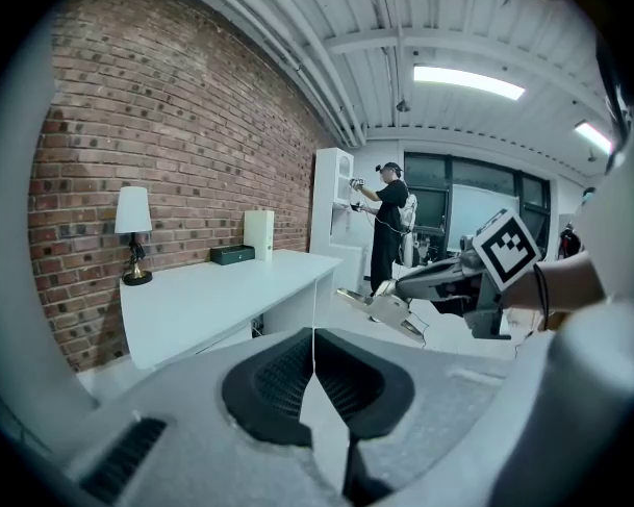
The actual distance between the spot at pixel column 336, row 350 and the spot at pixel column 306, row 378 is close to 1.5 inches.
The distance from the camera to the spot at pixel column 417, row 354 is 2.6 inches.
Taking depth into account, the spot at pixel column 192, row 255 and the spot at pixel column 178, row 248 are 3.6 inches apart.
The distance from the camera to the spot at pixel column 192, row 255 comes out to 29.3 inches.
